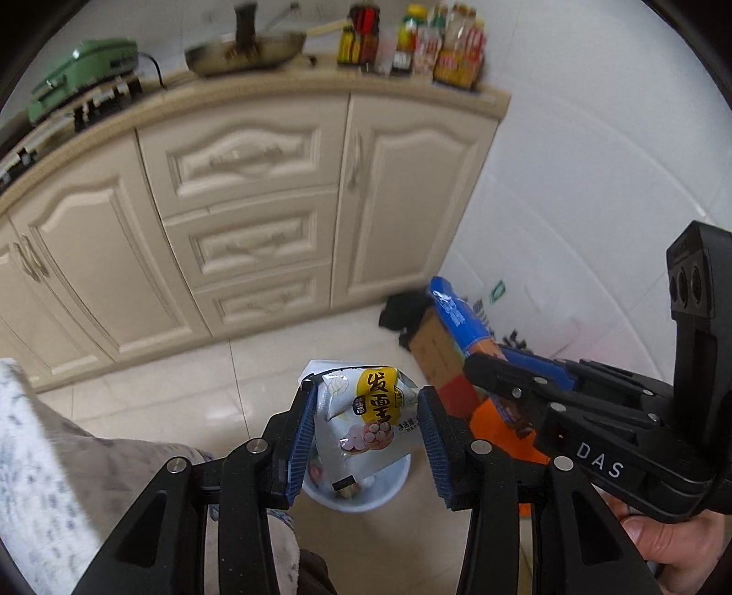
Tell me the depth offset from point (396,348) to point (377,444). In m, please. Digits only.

-0.946

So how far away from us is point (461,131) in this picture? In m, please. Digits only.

0.598

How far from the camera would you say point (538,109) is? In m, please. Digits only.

0.484

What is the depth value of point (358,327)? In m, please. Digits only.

1.095

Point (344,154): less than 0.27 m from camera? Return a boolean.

False

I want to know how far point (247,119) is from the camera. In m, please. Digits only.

0.423

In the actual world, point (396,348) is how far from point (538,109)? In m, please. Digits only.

0.909

